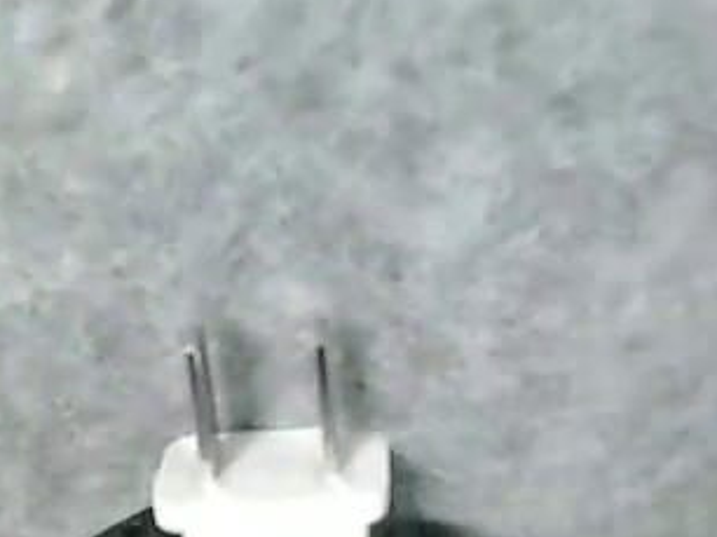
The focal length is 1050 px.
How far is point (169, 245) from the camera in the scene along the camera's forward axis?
0.117 m

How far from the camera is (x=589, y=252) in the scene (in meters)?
0.116

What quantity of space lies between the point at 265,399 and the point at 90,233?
2.8 cm

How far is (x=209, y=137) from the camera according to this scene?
112 millimetres

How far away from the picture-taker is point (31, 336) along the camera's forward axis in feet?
0.398

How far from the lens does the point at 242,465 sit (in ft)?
0.401

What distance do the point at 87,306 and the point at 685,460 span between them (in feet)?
0.234

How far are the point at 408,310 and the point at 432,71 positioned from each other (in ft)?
0.086

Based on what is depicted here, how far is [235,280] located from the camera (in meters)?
0.118

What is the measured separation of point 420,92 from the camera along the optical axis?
4.35 inches

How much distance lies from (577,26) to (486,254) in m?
0.025

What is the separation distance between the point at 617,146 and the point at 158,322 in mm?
53

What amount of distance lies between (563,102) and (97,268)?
53mm

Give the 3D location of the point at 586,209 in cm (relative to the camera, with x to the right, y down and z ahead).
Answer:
(2.4, -0.6, 11.5)

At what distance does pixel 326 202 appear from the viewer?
0.115 metres

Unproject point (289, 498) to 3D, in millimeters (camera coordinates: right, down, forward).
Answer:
(-8, 26, 119)

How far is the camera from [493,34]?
0.108 metres

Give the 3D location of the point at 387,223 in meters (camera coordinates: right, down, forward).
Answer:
(0.003, -0.005, 0.116)
